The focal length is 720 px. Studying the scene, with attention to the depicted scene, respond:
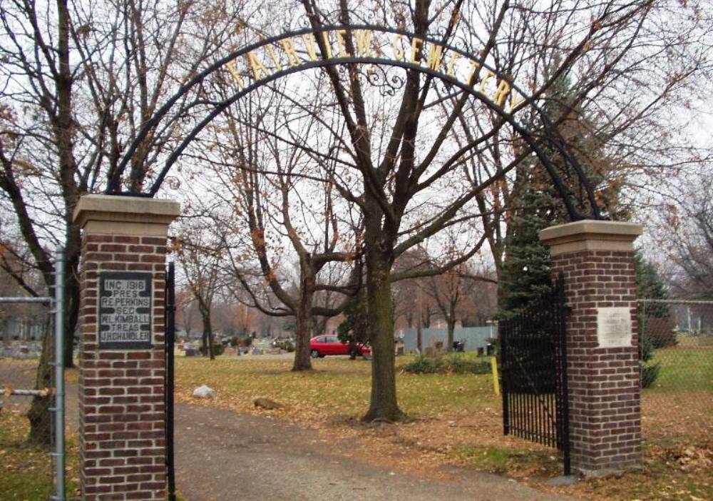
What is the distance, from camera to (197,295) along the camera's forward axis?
104 feet

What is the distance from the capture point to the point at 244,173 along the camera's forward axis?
64.2ft

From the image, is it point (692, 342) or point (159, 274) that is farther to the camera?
point (692, 342)

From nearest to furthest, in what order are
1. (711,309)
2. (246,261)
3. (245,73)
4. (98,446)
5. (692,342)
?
(98,446) → (692,342) → (245,73) → (711,309) → (246,261)

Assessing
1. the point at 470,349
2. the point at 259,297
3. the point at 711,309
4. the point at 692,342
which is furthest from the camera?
the point at 470,349

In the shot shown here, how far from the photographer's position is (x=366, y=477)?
8.67 meters

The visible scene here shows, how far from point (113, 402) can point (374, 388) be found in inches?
294

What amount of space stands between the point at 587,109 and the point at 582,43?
251 cm

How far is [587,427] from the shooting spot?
26.9 ft

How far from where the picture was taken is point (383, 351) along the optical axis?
13.0 m

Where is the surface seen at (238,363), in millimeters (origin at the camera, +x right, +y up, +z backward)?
(-5748, -5505, -35031)

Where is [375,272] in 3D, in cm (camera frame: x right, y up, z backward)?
(34, -39, -1290)

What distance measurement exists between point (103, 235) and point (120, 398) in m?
1.42

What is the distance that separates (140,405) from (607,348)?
5224mm

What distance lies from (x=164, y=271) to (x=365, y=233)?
702 cm

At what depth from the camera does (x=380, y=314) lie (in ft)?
42.8

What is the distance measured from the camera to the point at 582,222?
8.36 meters

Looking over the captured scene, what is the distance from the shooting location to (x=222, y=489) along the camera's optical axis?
26.4 feet

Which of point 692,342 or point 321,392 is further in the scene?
point 321,392

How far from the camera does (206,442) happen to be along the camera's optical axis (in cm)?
1147

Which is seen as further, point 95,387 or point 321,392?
point 321,392

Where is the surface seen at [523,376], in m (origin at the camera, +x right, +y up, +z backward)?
(2.15, -1.62, -9.24)

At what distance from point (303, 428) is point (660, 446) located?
19.9 ft
